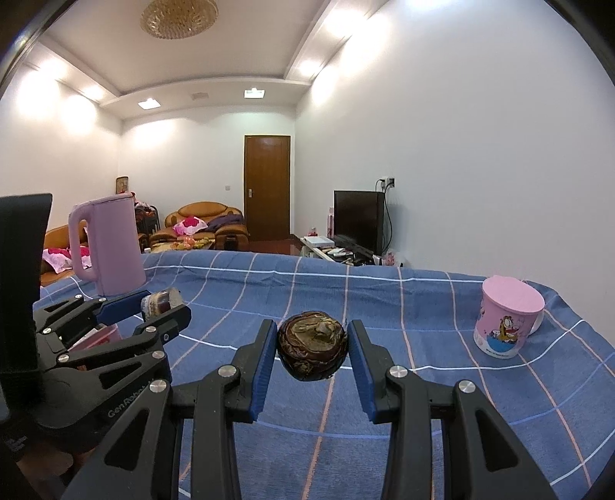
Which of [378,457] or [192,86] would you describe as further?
[192,86]

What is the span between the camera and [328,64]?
2271 mm

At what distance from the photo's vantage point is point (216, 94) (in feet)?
10.099

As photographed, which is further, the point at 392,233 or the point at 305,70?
the point at 305,70

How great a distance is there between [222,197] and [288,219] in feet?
4.416

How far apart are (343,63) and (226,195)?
301.9cm

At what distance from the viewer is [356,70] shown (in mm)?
1694

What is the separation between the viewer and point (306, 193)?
362.4 cm

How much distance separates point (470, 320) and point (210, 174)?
4445 mm

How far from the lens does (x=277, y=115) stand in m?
3.893

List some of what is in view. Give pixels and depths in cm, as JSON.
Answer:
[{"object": "pink cartoon mug", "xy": [507, 319], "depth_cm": 20.6}]

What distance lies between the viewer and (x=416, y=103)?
1125 millimetres

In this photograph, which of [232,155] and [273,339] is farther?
[232,155]

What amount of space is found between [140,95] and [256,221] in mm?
3292

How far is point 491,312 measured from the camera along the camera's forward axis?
0.755 ft

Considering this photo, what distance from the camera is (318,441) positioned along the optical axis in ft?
0.497

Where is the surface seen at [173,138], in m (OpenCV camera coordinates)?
(-2.537, -2.349, 3.404)

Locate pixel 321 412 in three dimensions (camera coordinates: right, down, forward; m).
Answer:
(0.010, 0.133, 0.184)
